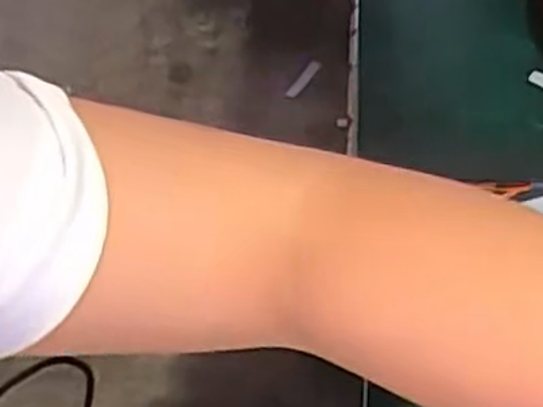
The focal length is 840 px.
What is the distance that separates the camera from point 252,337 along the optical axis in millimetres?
296

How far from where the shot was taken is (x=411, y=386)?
0.283 meters

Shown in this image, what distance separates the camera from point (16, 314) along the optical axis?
0.833 feet

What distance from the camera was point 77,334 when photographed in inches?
11.28

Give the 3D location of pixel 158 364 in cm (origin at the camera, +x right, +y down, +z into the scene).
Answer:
(-14.9, 22.8, 130.8)

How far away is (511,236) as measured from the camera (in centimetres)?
26.6

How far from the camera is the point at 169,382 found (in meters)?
1.308

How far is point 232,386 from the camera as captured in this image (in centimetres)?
132.8

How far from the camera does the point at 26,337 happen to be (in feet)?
0.863

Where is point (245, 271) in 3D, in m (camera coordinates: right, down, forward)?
(-0.006, 0.021, 0.283)

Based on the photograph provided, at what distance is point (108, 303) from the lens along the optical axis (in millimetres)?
283
